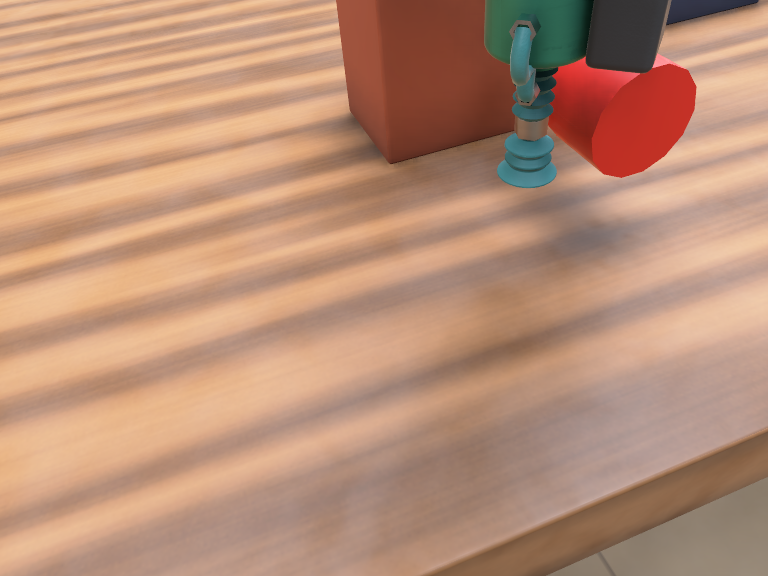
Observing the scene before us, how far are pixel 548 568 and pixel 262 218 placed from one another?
22.9 cm

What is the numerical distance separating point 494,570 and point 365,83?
28.0cm

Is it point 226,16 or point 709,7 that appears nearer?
point 709,7

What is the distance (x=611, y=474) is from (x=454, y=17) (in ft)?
0.807

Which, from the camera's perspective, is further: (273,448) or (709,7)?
(709,7)

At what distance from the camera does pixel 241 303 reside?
0.988 feet

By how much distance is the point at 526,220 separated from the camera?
33.1cm

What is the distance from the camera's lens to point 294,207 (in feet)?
1.170

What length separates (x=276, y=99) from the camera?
1.506ft

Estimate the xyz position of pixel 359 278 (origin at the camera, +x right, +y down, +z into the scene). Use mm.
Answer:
(-12, -5, 308)

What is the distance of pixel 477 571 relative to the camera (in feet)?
0.702

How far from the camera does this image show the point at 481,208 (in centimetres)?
34.2

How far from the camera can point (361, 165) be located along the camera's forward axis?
38.4cm

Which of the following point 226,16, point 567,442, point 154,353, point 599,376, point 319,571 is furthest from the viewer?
point 226,16

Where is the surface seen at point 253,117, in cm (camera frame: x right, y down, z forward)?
(-9.4, -12.2, 44.1)

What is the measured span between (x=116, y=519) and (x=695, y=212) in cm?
30.7

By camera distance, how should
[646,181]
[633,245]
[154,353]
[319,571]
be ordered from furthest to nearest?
[646,181] > [633,245] > [154,353] > [319,571]

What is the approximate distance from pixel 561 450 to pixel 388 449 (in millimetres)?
65

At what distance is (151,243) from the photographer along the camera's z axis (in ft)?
1.122

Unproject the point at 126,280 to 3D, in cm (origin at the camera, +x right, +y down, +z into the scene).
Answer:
(-13.4, -0.4, 32.0)

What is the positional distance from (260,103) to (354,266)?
204 mm

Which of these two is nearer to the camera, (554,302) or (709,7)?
(554,302)

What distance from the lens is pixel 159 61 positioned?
0.529m
